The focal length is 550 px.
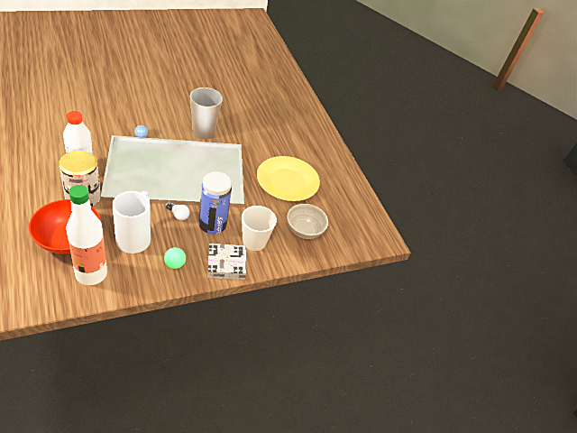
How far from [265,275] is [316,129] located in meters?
0.528

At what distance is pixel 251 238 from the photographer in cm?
115.5

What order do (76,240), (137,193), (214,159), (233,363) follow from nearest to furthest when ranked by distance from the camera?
1. (76,240)
2. (137,193)
3. (214,159)
4. (233,363)

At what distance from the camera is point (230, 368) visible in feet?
6.380

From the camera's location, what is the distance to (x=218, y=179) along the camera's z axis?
1.126 m

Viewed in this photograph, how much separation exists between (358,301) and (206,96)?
1177 mm

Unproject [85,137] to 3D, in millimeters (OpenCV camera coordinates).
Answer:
(-432, -168, 1167)

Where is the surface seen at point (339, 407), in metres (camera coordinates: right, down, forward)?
(0.178, 0.665, 1.918)

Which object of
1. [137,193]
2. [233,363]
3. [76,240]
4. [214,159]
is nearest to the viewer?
[76,240]

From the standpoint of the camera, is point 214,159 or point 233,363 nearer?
point 214,159

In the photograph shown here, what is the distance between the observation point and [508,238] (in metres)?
2.632

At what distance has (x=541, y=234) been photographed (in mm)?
2694

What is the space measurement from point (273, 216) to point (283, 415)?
96.8 cm

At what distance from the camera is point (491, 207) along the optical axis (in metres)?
2.765

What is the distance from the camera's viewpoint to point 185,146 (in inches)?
54.08

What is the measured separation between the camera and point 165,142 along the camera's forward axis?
4.484 feet

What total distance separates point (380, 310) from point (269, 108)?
3.463ft

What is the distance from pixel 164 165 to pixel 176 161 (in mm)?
32

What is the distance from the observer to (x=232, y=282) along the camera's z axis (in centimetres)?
112.8

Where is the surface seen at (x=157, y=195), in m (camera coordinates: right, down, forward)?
(-0.298, -0.048, 1.249)

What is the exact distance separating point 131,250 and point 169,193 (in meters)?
0.186

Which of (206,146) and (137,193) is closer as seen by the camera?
(137,193)
